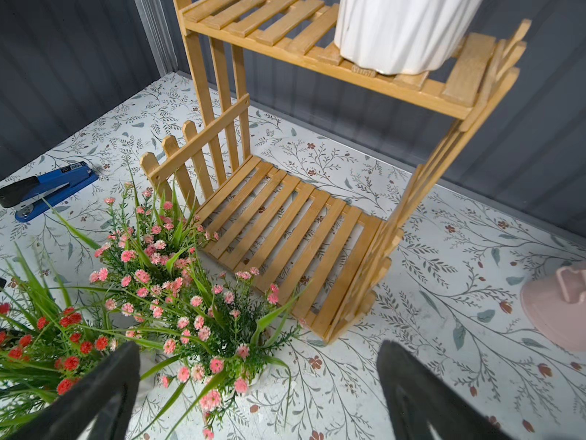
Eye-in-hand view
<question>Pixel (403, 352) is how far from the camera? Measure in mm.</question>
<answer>91 mm.</answer>
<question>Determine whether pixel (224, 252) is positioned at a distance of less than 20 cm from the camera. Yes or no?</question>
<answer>No.</answer>
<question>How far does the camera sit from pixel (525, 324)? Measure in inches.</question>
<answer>15.6 in.</answer>
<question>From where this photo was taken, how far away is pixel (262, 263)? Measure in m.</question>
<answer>0.387 m.</answer>
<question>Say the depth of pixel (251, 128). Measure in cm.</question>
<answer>58.1 cm.</answer>
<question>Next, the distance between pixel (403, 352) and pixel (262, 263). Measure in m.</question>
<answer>0.310 m.</answer>
